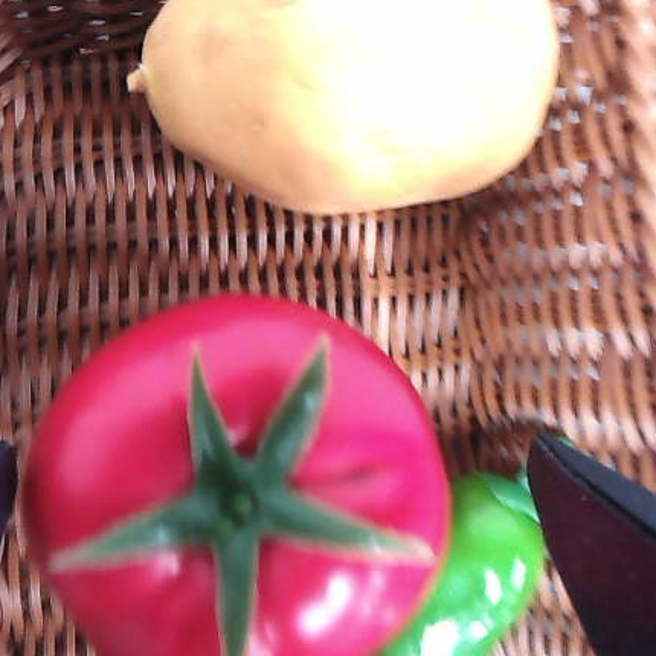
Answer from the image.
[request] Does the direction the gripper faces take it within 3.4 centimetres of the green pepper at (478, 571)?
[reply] Nope
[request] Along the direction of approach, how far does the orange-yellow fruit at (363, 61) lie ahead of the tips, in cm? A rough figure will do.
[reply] Roughly 4 centimetres.
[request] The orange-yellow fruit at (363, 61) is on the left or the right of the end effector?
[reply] Right!
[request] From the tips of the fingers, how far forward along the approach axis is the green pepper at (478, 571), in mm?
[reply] Still 26 millimetres.
